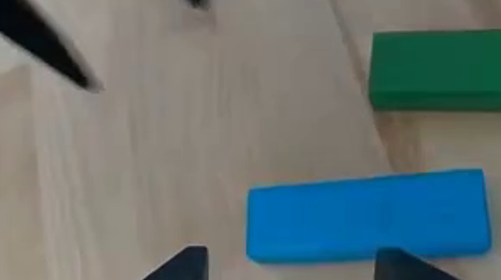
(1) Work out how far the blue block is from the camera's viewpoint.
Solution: About 0.179 meters.
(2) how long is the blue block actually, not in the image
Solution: It comes to about 0.074 meters.
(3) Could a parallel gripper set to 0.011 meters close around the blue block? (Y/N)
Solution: N
